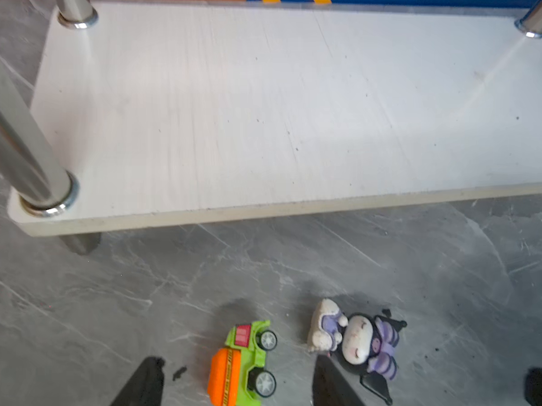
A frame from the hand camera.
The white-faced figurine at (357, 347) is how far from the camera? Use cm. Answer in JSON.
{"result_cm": 19.8}

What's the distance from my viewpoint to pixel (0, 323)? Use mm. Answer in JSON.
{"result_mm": 181}

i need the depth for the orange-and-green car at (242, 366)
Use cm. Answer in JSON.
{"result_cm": 18.1}

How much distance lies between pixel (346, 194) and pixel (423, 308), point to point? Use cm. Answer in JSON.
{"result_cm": 11.8}

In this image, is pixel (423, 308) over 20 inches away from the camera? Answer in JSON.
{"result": false}

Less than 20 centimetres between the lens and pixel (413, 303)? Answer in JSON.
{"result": false}

